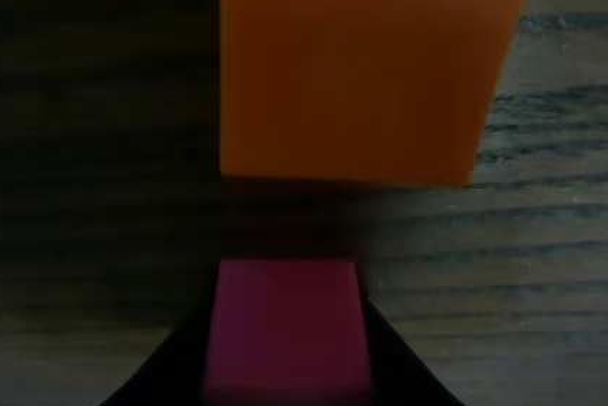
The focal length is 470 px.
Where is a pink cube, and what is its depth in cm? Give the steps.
Position in the image: (287, 355)
Edge pixels: (210, 335), (364, 335)
Apparent size = 364 − 210 = 154 px
Physical size ≈ 2.5 cm
Depth = focal length × physical size / apparent size = 470 × 2.5 / 154 = 7.6 cm
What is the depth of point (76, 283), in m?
0.09
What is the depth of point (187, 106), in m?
0.07
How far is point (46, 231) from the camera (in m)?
0.09
